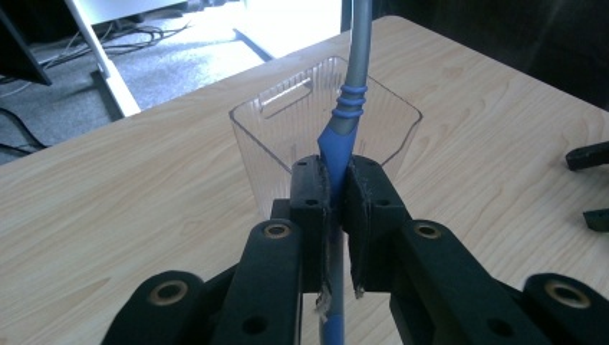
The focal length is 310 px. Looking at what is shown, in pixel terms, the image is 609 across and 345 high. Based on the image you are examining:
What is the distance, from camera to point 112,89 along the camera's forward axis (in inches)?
53.42

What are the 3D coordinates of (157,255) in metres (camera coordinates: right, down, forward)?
(-0.126, 0.071, 0.266)

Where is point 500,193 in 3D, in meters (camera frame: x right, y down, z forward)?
(0.199, 0.021, 0.315)

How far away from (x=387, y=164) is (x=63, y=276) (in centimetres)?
27.4

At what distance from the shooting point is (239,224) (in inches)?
11.28

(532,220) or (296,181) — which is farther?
(532,220)

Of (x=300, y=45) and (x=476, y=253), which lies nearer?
(x=476, y=253)

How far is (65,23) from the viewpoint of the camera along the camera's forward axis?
64.09 inches

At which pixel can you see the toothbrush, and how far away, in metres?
(343,130), 0.095 metres

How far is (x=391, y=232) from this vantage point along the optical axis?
0.077 metres

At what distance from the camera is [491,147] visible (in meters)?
0.357

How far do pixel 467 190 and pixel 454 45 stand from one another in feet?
1.010

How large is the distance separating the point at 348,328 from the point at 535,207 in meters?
0.222

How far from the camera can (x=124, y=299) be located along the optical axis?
24.2 centimetres

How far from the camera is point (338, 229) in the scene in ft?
0.331

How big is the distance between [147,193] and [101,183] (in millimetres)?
53

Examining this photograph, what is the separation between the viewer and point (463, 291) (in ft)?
0.179

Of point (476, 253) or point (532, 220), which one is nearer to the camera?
point (476, 253)
